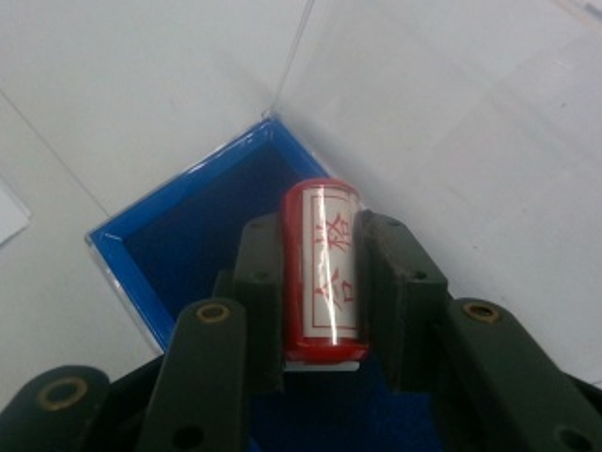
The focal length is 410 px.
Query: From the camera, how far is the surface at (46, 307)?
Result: 147mm
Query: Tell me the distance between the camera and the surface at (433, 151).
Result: 177mm
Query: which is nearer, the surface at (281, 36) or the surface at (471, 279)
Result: The surface at (471, 279)
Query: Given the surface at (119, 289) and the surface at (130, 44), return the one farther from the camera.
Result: The surface at (130, 44)
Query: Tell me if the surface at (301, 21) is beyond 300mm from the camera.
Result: No
